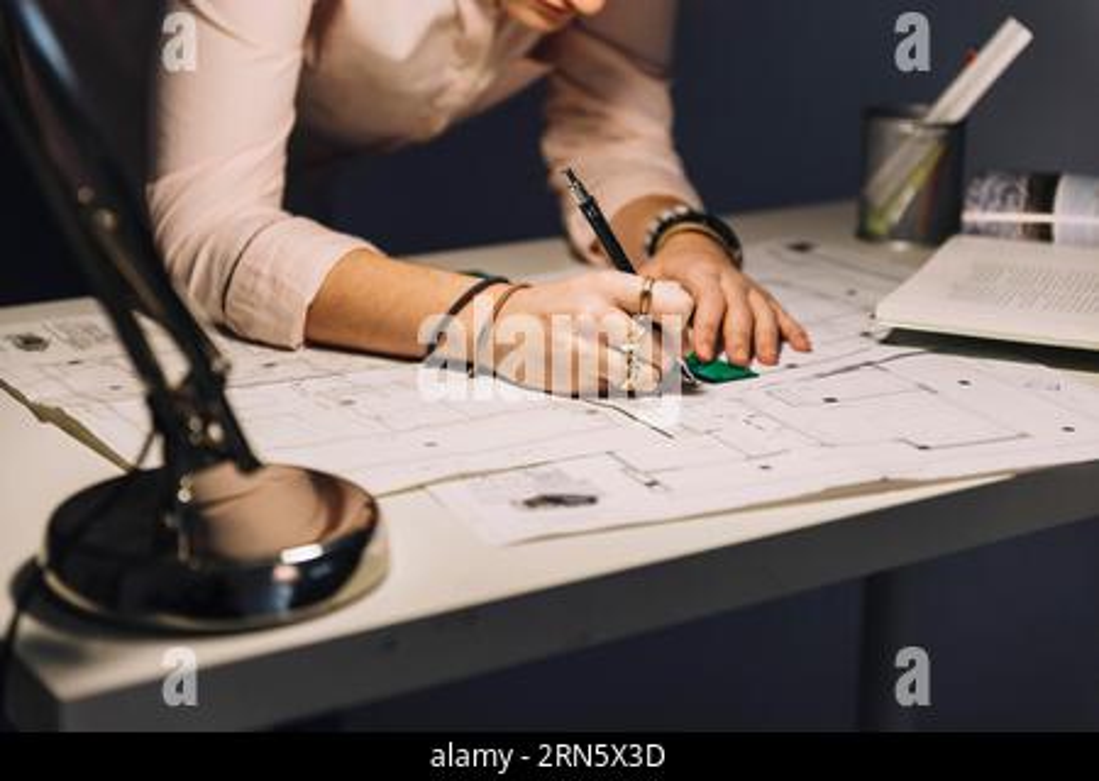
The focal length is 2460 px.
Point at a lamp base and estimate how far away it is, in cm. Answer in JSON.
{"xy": [196, 586], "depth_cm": 107.7}
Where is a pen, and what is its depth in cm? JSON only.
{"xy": [611, 245], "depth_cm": 142.2}
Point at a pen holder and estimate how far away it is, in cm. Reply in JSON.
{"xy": [909, 176], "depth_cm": 169.3}
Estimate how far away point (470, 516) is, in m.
1.189
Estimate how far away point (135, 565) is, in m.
1.087
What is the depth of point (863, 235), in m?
1.727
